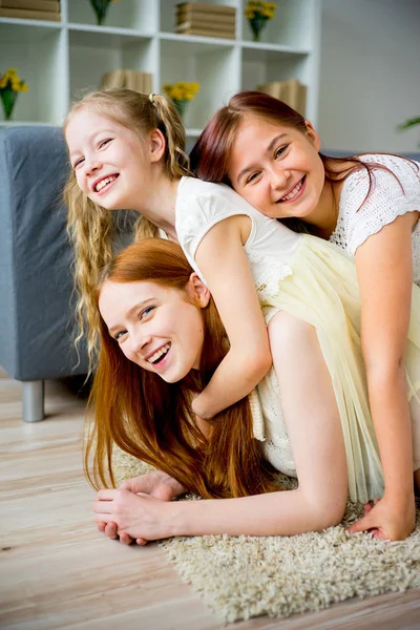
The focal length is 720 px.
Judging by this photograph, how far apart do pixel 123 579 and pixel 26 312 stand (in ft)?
2.73

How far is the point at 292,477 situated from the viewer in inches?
57.0

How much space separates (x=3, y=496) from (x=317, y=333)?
2.30 ft

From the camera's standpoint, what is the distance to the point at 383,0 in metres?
4.23

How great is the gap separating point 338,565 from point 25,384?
105cm

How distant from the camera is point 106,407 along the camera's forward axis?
1.38 m

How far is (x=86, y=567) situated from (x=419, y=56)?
4132 mm

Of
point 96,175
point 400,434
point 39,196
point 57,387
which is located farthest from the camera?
point 57,387

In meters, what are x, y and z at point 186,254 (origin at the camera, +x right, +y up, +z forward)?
(-0.04, 0.11, 1.32)

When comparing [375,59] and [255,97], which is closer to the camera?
[255,97]

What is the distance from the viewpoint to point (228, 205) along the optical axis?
1301 mm

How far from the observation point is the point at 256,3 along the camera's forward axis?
148 inches

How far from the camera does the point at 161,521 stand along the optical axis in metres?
1.19

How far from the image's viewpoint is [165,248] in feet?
4.52

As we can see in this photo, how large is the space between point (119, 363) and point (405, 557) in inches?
24.6

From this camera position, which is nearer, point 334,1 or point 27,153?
point 27,153

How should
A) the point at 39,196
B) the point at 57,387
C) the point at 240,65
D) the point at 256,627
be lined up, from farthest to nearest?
the point at 240,65, the point at 57,387, the point at 39,196, the point at 256,627

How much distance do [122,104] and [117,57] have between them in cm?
247

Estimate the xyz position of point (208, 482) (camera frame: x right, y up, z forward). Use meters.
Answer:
(0.00, -0.32, 1.36)

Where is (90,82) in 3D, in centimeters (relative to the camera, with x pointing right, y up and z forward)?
(-62, 122, 375)

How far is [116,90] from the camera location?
4.99ft

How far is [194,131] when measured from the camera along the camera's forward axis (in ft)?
12.1
